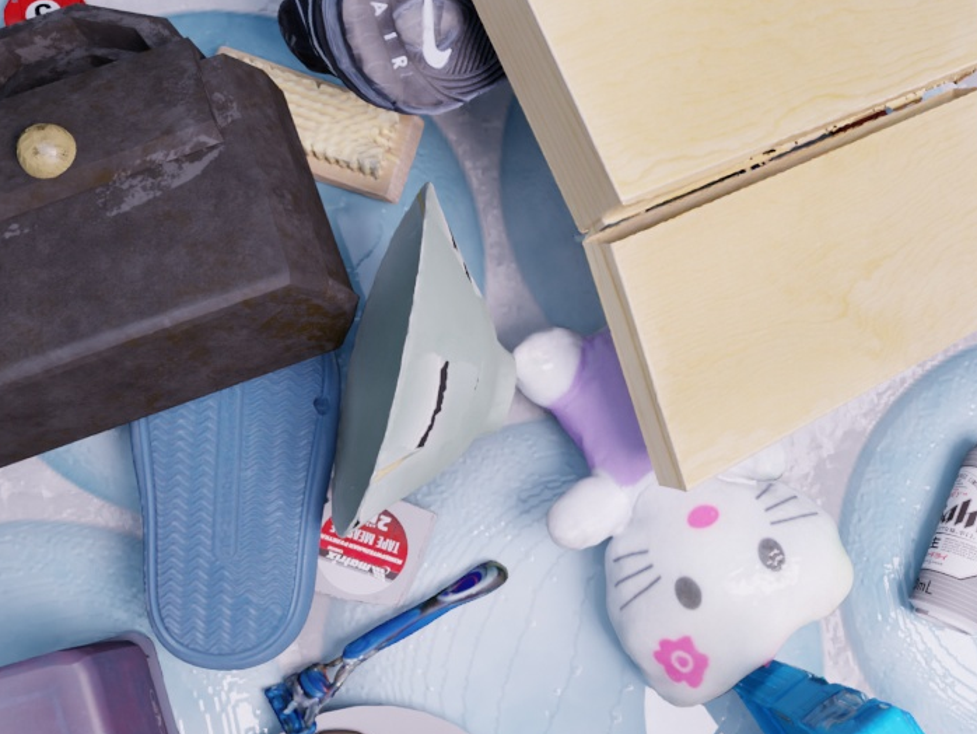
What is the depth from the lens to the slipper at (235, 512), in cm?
65.4
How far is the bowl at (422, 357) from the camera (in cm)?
62.4
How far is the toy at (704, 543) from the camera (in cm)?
67.3
